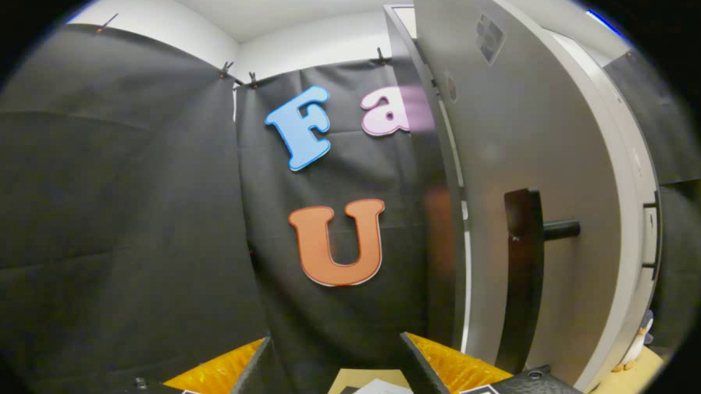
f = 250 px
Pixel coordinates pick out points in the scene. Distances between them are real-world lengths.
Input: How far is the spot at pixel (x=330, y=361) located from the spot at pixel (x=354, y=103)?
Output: Estimated: 44.6 in.
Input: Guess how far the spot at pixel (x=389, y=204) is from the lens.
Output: Maybe 32.6 in.
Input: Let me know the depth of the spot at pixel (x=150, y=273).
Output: 17.5 in.
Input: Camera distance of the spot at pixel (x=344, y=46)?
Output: Estimated at 36.5 in.
